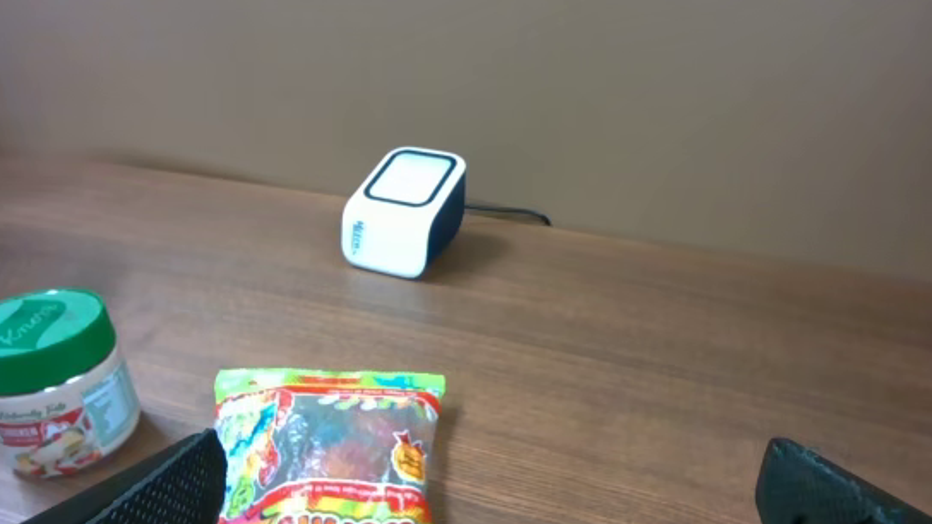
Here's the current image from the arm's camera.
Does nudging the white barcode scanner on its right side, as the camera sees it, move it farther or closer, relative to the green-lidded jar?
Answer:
Closer
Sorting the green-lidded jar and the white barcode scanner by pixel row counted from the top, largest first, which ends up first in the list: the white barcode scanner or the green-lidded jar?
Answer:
The green-lidded jar
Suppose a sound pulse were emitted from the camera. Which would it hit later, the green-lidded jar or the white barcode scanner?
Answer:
The white barcode scanner
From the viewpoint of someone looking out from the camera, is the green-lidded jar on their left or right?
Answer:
Left
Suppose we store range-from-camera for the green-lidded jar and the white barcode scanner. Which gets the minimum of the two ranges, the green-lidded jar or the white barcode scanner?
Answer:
The green-lidded jar
